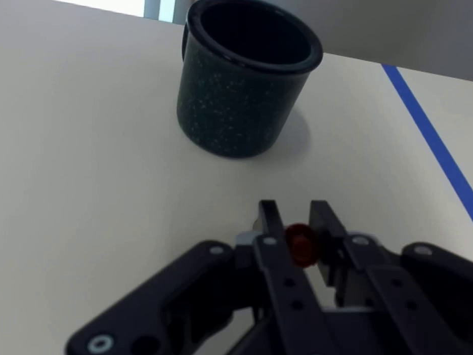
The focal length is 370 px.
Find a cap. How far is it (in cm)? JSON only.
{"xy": [302, 246], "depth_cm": 15.2}
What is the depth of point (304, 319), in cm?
8.2
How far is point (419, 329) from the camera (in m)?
0.079
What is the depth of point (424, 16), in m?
1.173
